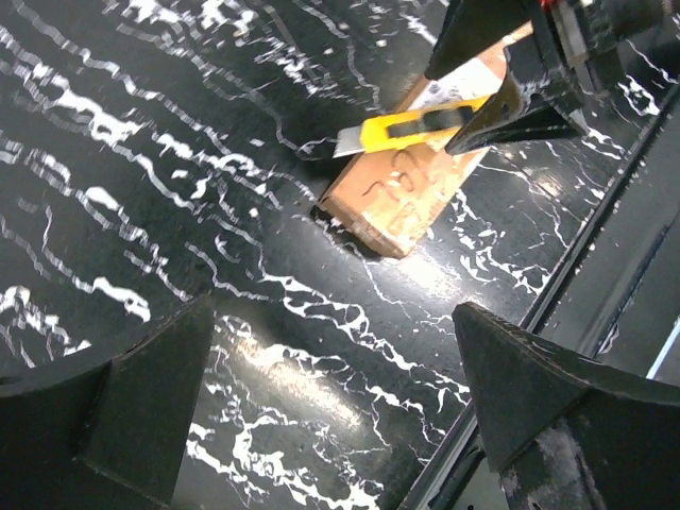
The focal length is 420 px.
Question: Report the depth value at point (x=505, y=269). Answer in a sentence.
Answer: The distance between the lens and point (x=505, y=269) is 15.2 in.

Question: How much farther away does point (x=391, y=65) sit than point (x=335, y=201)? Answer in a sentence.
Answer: From the camera, point (x=391, y=65) is more distant than point (x=335, y=201) by 3.0 in.

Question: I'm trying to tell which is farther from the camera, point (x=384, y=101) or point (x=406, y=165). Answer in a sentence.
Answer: From the camera's viewpoint, the farther of point (x=384, y=101) and point (x=406, y=165) is point (x=384, y=101).

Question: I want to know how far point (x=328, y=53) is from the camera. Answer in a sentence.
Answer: In camera coordinates, point (x=328, y=53) has a depth of 14.2 in.

